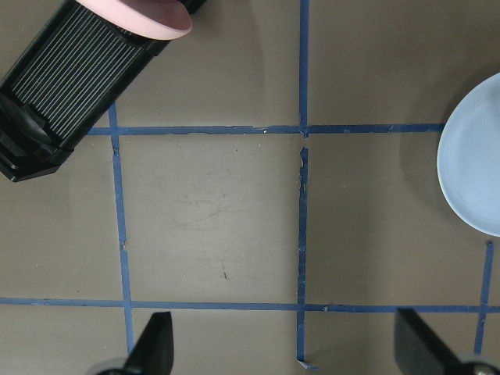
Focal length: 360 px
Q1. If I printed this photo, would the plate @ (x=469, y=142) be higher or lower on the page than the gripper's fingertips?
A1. higher

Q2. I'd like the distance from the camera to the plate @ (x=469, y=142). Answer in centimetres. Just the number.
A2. 43.9

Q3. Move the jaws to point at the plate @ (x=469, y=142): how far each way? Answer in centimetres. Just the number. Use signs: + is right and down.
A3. (+25.0, -8.2)

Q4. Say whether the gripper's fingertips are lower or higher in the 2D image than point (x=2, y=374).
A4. higher

